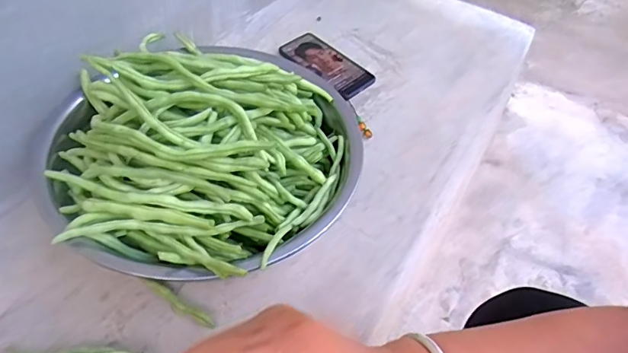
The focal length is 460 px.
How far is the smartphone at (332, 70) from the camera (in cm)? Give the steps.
Opposite edges: (289, 41), (362, 91)
Real size across the line of sight: about 15.1 cm
Size in the image = sqrt((362 - 289)^2 + (91 - 41)^2) = 88 px
Distance = focal length * real size / size in the image = 460 * 15.1 / 88 = 78.9 cm
